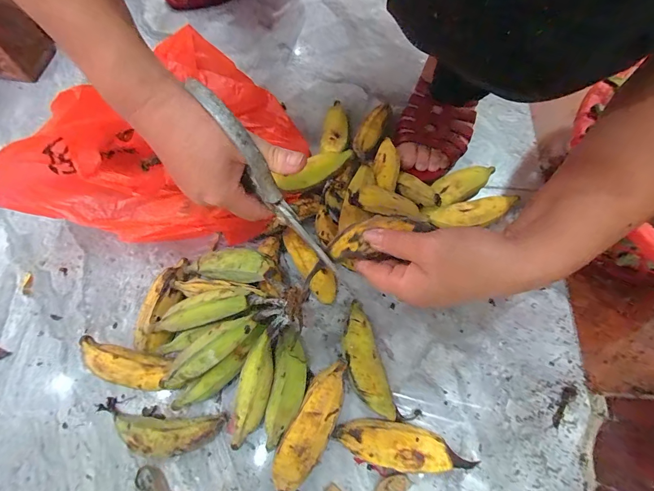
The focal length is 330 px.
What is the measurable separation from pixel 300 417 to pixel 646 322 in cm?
40.7

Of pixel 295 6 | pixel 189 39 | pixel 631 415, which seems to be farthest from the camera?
pixel 295 6

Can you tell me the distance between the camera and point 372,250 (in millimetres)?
281

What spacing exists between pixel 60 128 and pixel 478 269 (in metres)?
0.374

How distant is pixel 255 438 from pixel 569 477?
307 mm

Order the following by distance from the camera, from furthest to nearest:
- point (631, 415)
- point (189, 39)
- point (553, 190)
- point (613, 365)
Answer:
point (189, 39)
point (613, 365)
point (631, 415)
point (553, 190)

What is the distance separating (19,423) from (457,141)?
0.580 metres

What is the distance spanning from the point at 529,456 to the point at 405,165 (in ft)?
1.127

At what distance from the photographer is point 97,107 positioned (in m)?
0.321

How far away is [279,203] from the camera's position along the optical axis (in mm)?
281

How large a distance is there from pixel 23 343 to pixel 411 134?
50.7cm

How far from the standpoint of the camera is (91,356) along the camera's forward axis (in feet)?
0.989

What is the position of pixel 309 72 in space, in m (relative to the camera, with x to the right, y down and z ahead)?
(-0.028, -0.270, 0.516)

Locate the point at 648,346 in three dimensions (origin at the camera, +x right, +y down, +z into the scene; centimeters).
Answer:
(36.3, 11.4, 37.2)

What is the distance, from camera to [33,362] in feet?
1.143

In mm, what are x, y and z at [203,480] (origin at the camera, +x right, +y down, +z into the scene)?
(-117, 223, 312)

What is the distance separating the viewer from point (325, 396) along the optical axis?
0.316 meters

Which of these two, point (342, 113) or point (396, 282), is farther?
point (342, 113)

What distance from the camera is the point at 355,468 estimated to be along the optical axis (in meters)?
0.319

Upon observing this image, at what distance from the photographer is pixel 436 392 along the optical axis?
347 millimetres

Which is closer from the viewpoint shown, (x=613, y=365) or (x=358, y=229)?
(x=358, y=229)

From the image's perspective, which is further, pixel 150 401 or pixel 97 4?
pixel 150 401

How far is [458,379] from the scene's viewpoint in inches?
13.86
